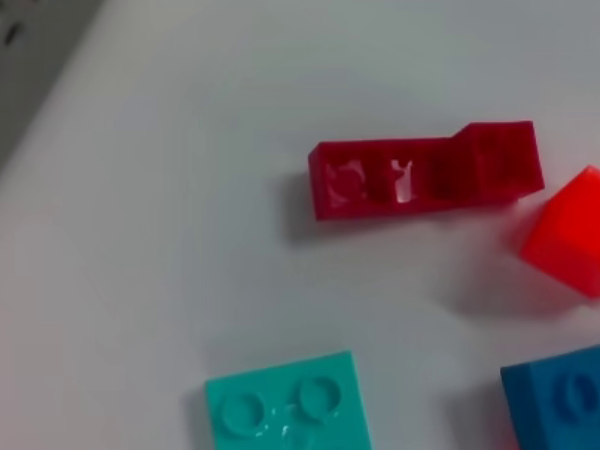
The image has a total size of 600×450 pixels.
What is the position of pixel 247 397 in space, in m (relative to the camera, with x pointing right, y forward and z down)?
(-0.010, 0.185, 0.035)

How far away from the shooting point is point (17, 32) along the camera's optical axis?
0.558ft

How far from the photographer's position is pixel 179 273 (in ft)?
0.656

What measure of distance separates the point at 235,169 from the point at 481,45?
63 millimetres

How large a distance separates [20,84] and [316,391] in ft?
0.278

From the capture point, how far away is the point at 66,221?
0.202 metres

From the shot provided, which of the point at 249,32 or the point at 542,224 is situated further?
the point at 249,32

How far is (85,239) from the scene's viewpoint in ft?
0.661

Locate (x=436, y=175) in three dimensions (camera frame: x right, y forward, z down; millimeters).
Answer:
(30, 195, -11)

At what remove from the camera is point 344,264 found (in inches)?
7.84

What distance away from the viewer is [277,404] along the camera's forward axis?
0.184 meters

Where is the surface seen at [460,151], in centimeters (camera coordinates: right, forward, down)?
(3.4, 19.2, -1.6)

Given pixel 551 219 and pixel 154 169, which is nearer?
pixel 551 219

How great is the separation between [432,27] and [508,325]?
7.0 centimetres

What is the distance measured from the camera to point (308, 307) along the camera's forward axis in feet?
0.649

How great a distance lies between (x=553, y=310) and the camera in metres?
0.196

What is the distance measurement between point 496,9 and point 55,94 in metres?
0.102

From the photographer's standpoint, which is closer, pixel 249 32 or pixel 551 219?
pixel 551 219

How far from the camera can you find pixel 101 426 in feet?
0.639
